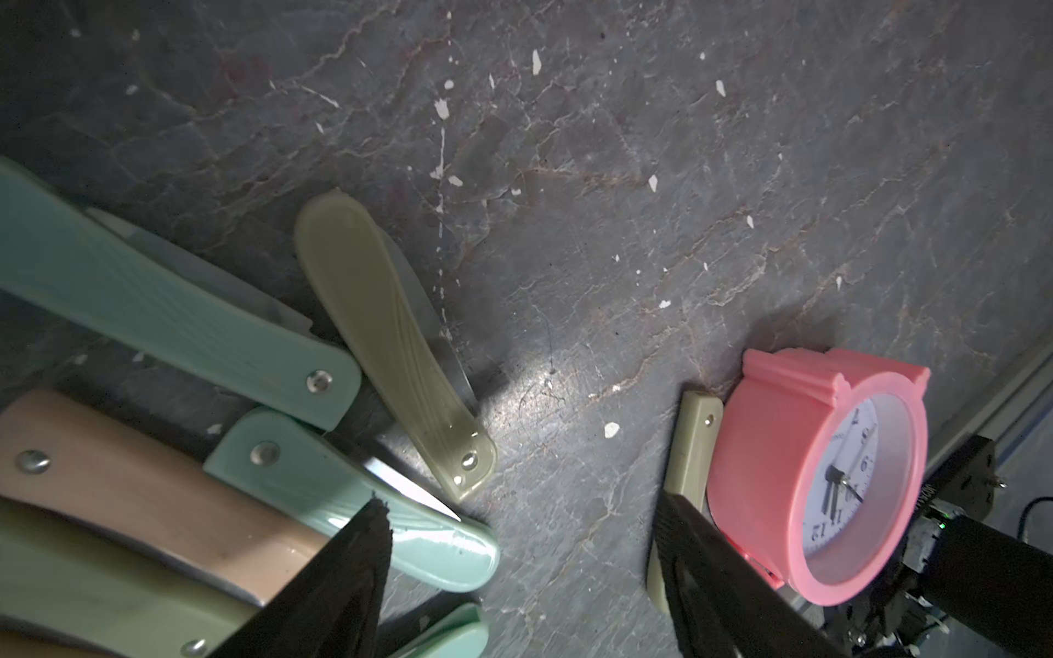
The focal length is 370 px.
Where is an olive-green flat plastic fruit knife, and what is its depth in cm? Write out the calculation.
Pixel: (392, 341)
Endpoints: (361, 366), (438, 319)
Apparent span = sqrt((438 - 361)^2 + (366 - 319)^2) = 90 px
Actual span ≈ 2.7 cm
Depth = focal length * actual span / apparent span = 370 * 2.7 / 90 = 11.1 cm
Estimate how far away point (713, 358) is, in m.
0.174
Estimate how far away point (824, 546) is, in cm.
18.3
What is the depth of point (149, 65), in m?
0.088
